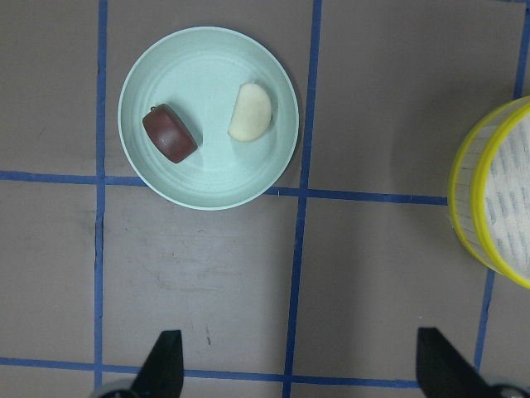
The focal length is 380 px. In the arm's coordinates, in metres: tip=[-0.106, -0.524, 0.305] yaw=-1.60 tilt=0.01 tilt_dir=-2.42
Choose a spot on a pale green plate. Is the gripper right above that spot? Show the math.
Pale green plate: at (194, 70)
Going straight down, the gripper lands at: (276, 219)
Offset right in the picture ≈ -0.094 m
Offset up in the picture ≈ 0.174 m
Picture right, in the arm's axes = (cos(yaw), sin(yaw)) = (cos(-1.60), sin(-1.60)) = (-0.029, -1.000)
Picture up, in the arm's axes = (-sin(yaw), cos(yaw)) = (1.000, -0.029)
Move = offset right * picture right + offset up * picture up = -0.094 * (-0.029, -1.000) + 0.174 * (1.000, -0.029) = (0.177, 0.089) m
Goal = tip + move = (-0.106, -0.524) + (0.177, 0.089) = (0.071, -0.435) m
Distance to move = sqrt(0.177^2 + 0.089^2) = 0.198 m
Lined up (within 0.02 m)? 0.198 >= 0.02, so no
